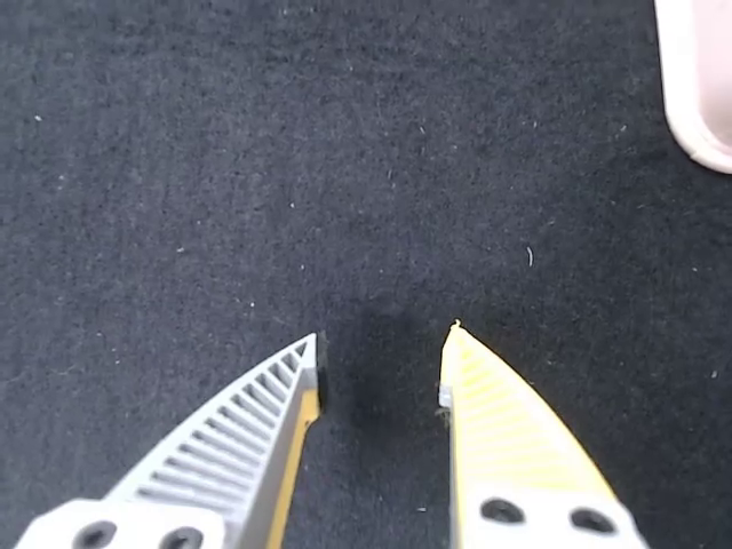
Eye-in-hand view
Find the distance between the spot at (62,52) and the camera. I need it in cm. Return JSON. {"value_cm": 15.9}
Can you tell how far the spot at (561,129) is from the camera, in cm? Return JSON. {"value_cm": 14.8}
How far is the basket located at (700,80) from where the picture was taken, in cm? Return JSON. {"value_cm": 14.2}
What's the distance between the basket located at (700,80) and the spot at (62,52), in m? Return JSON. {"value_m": 0.187}
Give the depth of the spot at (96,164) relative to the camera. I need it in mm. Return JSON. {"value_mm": 155}
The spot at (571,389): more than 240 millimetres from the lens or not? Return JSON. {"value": false}
